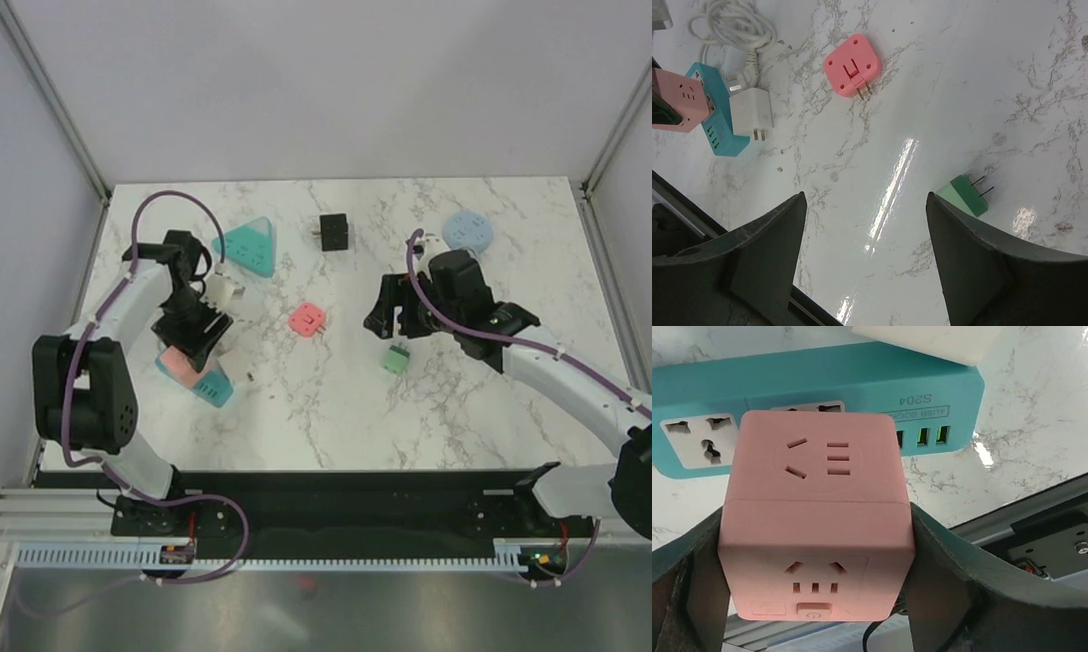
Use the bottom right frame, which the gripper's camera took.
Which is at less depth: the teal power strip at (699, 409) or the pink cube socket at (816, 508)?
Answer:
pink cube socket
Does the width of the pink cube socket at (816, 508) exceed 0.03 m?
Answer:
Yes
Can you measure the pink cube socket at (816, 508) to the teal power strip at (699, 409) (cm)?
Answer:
8.3
